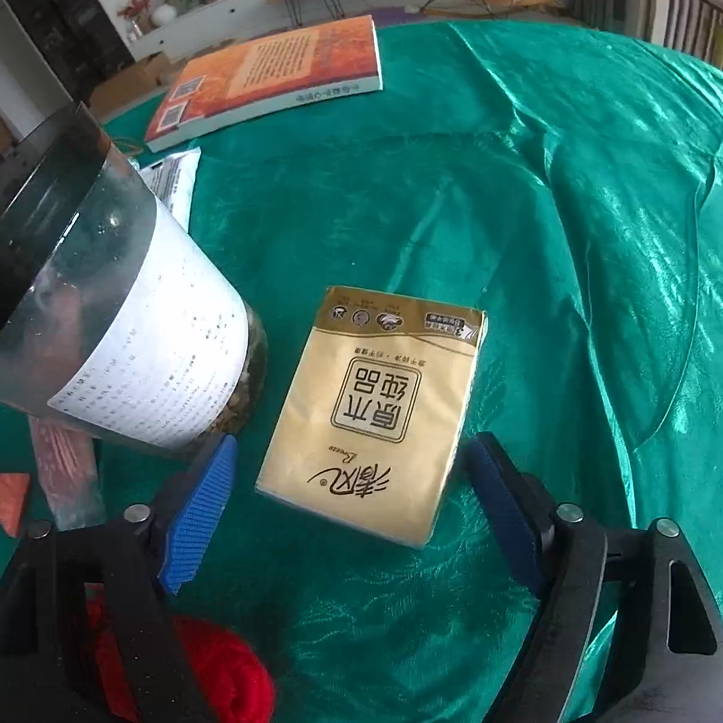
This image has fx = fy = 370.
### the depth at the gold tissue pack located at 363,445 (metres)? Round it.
0.10 m

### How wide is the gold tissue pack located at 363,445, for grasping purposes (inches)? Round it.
2 in

